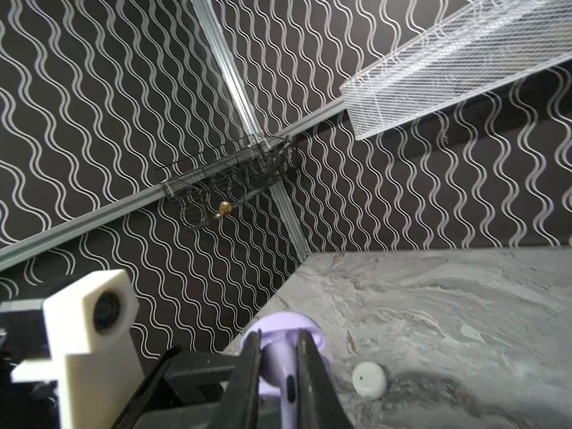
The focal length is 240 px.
The point at (x=295, y=360) — depth (mm)?
=> 88 millimetres
For this photo, is the point at (x=38, y=128) or the point at (x=204, y=323) closer to the camera?
=> The point at (x=38, y=128)
Quick sanity check: the point at (x=132, y=281) more than 1000 millimetres out from the camera? Reply YES or NO.
=> NO
